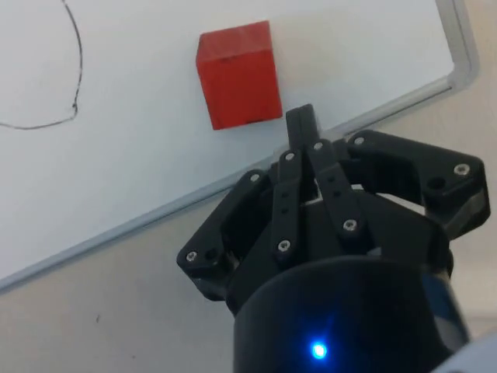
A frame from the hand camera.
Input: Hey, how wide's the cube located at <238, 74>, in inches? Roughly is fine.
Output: Around 2 inches across.
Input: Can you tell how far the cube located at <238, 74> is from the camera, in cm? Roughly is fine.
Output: It's about 30 centimetres away.
